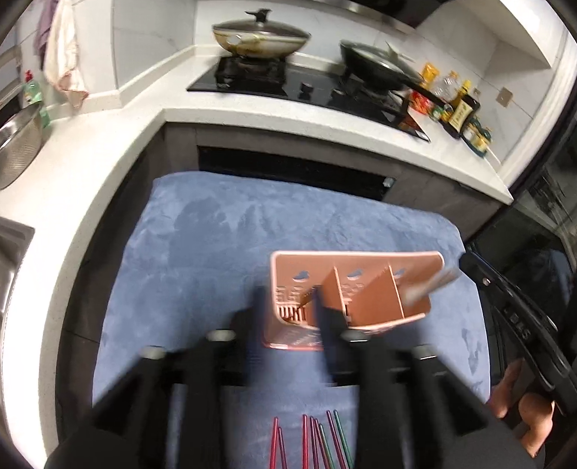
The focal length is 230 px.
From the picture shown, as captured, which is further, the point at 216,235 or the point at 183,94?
the point at 183,94

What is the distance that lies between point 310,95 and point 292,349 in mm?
634

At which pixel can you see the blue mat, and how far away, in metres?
[212, 270], 0.309 metres

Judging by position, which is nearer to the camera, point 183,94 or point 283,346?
point 283,346

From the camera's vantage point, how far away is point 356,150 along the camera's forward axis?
1.846ft

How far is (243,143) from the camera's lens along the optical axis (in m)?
0.549

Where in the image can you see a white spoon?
(430, 288)

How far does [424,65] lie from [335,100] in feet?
2.195

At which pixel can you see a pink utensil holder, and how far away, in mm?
[355,260], 205 mm

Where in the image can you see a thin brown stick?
[307, 300]

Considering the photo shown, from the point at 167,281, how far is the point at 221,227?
0.392 feet

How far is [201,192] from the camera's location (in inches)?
14.89

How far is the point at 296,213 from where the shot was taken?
0.392 meters

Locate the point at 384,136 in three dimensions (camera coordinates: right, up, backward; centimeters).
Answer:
(25.5, 26.0, -53.5)

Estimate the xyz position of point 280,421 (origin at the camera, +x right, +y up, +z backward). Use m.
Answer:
(-0.009, -0.231, -0.214)

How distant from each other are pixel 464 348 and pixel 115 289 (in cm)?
60.0

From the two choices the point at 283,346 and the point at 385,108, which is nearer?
the point at 283,346

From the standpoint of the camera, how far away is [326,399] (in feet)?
0.783

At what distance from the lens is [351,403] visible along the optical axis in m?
0.238

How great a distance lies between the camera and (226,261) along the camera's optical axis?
0.320 meters

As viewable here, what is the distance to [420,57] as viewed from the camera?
703 millimetres
